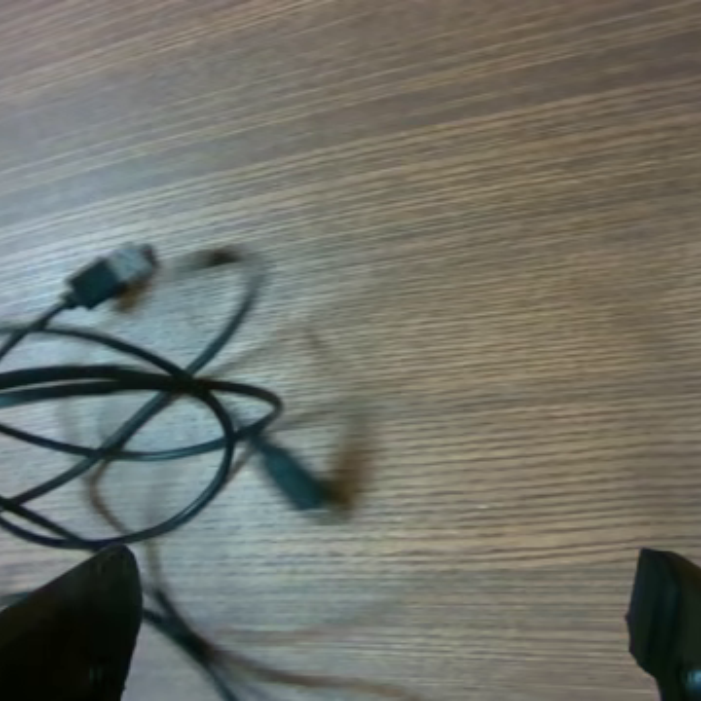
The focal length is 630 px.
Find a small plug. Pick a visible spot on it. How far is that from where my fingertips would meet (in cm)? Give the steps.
Where the fingertips would meet: pixel (393, 580), depth ≈ 9.5 cm
Small plug: pixel (117, 273), depth ≈ 25.2 cm
Forward = object depth - fingertip depth = 25.2 - 9.5 = 15.7 cm
Right of the fingertips ≈ -11.1 cm
Down from the fingertips ≈ -6.5 cm
Total distance = √(forward² + right² + down²) = √(15.7² + (-11.1)² + (-6.5)²) = 20.3 cm
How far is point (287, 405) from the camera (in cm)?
22.9
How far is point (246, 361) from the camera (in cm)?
23.5
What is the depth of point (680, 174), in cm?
19.9
